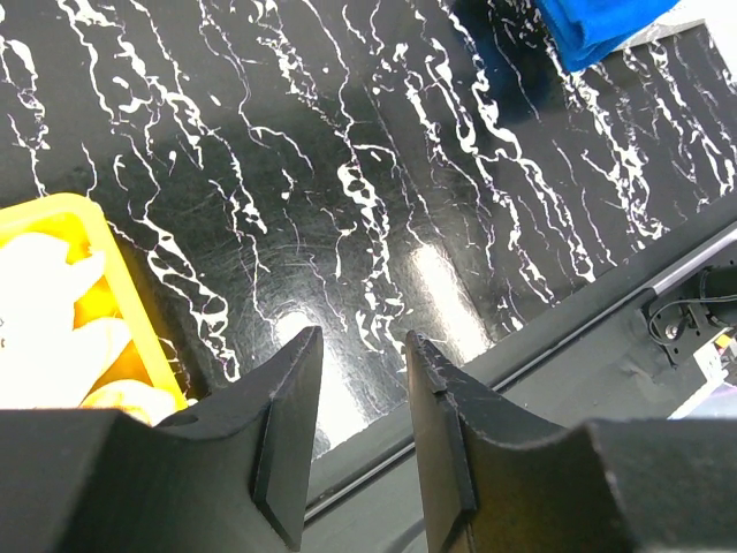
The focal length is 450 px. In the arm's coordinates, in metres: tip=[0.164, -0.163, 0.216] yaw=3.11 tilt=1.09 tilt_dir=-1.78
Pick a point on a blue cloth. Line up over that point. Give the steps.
Blue cloth: pixel (587, 28)
Where the gripper would land: (279, 356)
Offset right in the picture ≈ 0.246 m
Offset up in the picture ≈ 0.291 m
Picture right, in the arm's axes = (cos(yaw), sin(yaw)) = (cos(3.11), sin(3.11)) = (-1.000, 0.032)
Picture up, in the arm's axes = (-sin(yaw), cos(yaw)) = (-0.032, -1.000)
Move = offset right · picture right + offset up · picture up = 0.246 · (-1.000, 0.032) + 0.291 · (-0.032, -1.000) = (-0.255, -0.283) m
New position = tip + move = (0.164, -0.163) + (-0.255, -0.283) = (-0.091, -0.446) m
Distance to move = √((-0.255)² + (-0.283)²) = 0.381 m
Already lined up (within 0.02 m)? 0.381 ≥ 0.02, so no
